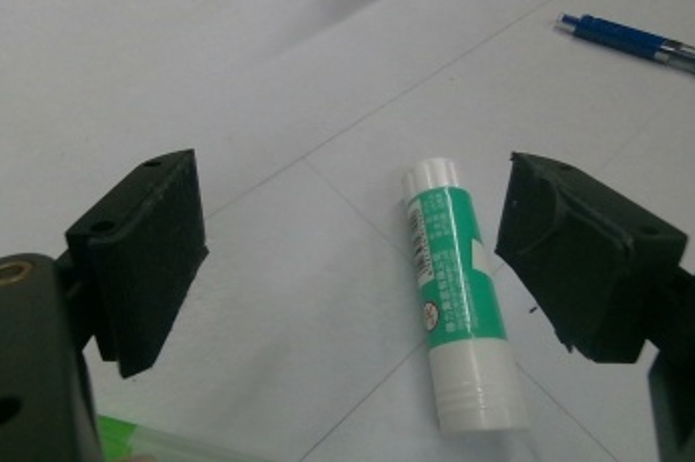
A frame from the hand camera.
Along the viewing direction, how far away is the glue stick, in centimetres? 13.9cm
The glue stick — how long is it, in centimetres? 9.4cm
How far off is the blue pen from whoever took this picture, in centimetres? 23.5cm
Quick check: width of the glue stick, in centimetres? 2.3cm
